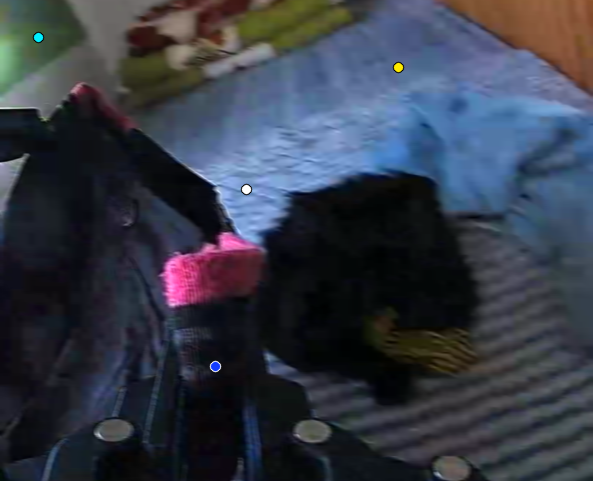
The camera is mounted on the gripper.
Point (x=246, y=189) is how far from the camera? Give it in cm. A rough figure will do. 80 centimetres
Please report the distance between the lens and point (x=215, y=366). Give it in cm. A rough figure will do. 9 centimetres
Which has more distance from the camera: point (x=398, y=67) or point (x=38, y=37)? Point (x=38, y=37)
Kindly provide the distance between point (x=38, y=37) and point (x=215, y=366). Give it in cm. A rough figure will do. 177 centimetres
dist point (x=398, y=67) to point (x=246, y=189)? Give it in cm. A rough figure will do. 47 centimetres
